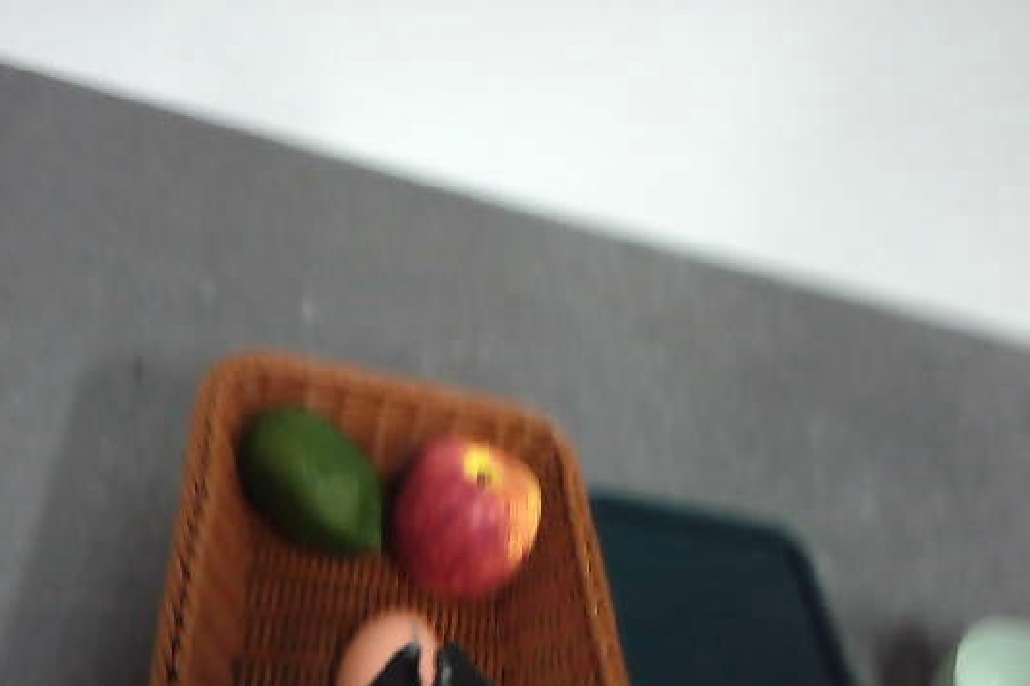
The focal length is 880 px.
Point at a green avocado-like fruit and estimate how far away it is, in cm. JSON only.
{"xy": [306, 474], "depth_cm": 40.3}
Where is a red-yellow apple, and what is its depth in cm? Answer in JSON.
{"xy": [470, 497], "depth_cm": 40.0}
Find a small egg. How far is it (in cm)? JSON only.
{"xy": [393, 628], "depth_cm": 37.9}
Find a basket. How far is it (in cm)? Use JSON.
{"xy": [259, 619], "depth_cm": 40.5}
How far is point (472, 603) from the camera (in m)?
0.448
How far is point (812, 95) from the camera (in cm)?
68.7
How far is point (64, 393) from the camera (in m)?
0.463
